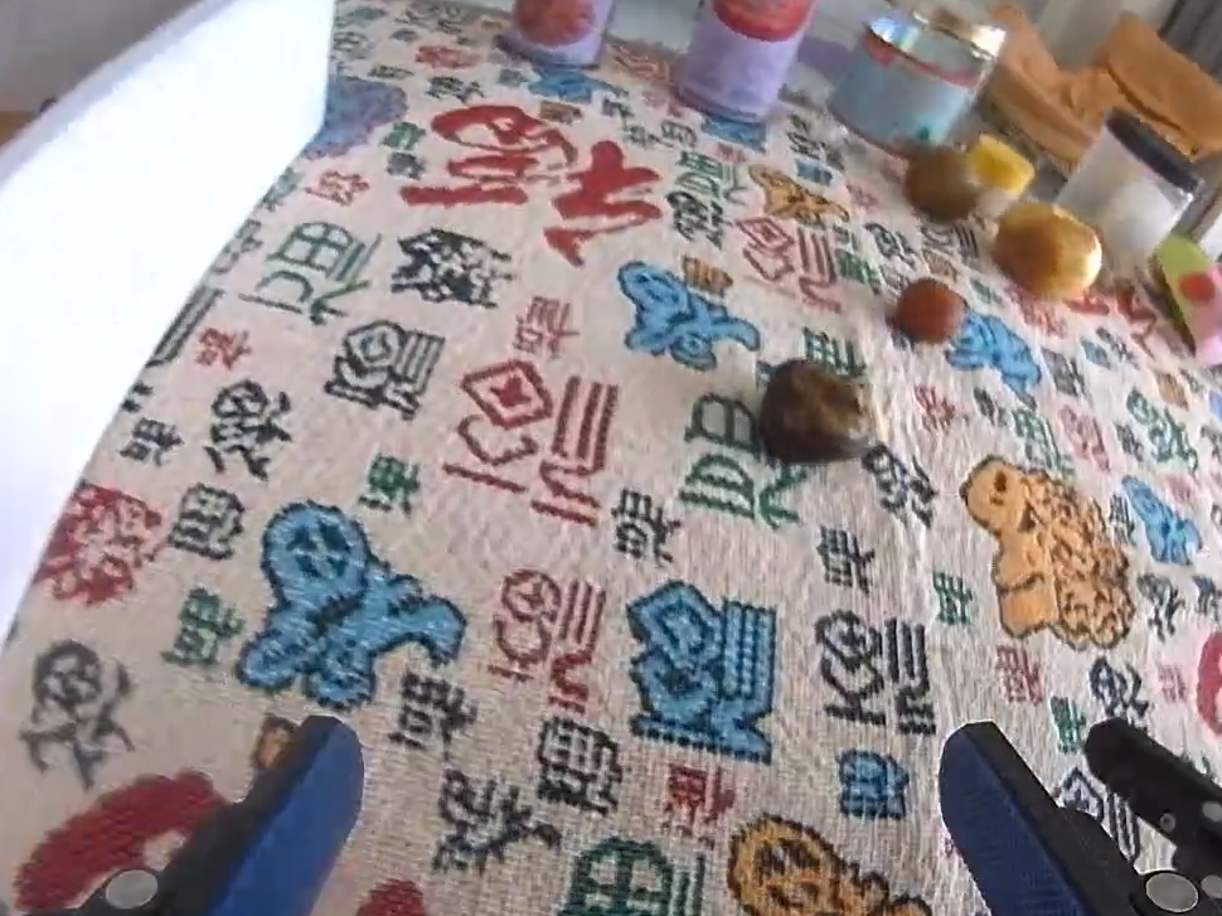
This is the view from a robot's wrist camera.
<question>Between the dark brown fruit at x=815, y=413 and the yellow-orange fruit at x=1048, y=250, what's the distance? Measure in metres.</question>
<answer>0.256 m</answer>
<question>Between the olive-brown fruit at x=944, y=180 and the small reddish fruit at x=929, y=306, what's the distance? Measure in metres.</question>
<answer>0.151 m</answer>
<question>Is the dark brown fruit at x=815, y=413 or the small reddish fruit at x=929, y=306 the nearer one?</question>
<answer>The dark brown fruit</answer>
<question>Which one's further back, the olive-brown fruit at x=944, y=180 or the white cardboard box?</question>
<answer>The olive-brown fruit</answer>
